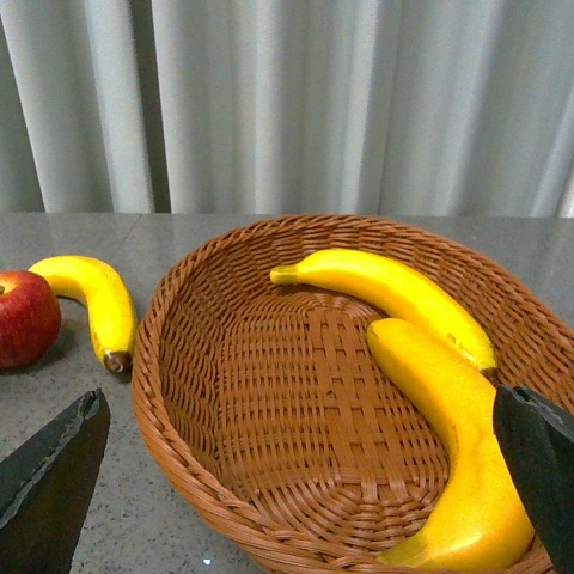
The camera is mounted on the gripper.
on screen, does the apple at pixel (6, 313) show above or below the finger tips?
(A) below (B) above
B
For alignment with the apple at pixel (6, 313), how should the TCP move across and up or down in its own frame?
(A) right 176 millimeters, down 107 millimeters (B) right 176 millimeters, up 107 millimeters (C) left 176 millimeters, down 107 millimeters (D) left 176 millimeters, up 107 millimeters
C
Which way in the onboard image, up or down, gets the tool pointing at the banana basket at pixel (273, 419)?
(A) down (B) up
A
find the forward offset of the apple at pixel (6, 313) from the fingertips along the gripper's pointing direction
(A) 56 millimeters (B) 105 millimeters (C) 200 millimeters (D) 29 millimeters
C
